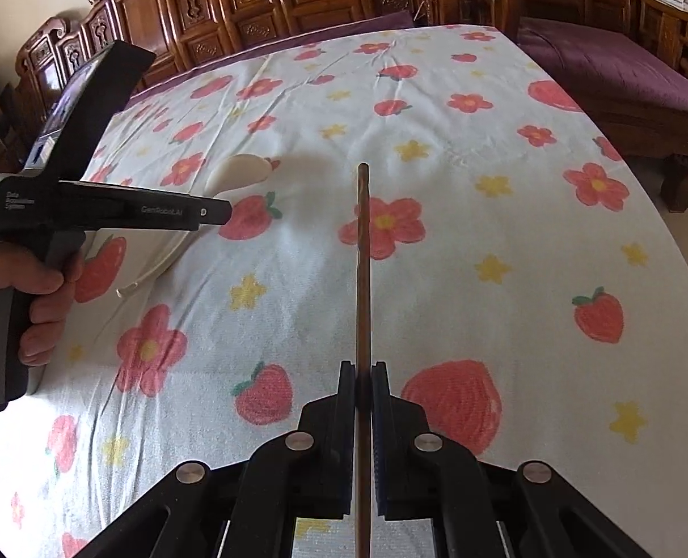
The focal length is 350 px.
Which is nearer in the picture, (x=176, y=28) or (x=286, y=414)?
(x=286, y=414)

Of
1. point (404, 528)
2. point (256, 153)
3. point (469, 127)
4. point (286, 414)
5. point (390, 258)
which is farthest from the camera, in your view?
point (256, 153)

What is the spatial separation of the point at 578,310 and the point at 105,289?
0.354 meters

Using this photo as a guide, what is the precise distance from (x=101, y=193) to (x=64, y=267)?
59 mm

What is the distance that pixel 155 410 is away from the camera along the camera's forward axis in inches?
7.17

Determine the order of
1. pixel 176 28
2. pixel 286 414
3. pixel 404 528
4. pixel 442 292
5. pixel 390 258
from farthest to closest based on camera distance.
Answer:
pixel 176 28 → pixel 390 258 → pixel 442 292 → pixel 286 414 → pixel 404 528

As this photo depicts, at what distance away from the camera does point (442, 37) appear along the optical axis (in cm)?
43.5

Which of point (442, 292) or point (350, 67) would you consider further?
point (350, 67)

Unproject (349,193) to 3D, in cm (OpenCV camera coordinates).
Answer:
(0.4, -6.2, 24.9)

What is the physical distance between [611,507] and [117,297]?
0.357 m

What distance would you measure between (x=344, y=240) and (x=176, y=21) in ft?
4.460

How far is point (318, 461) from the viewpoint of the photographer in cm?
7.8

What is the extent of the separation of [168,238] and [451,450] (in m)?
0.276

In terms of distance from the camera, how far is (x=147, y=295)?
0.785ft

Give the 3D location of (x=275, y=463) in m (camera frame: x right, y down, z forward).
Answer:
(-0.016, 0.043, 0.072)

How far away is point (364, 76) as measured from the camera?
374 millimetres

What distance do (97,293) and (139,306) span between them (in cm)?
7.0

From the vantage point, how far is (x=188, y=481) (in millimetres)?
64

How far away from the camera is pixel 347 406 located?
0.316 feet

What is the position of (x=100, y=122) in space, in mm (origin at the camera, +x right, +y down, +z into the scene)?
(-123, -79, 131)

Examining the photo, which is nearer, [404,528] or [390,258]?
[404,528]

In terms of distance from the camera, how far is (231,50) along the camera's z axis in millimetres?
1038

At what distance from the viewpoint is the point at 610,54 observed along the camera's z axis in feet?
1.749
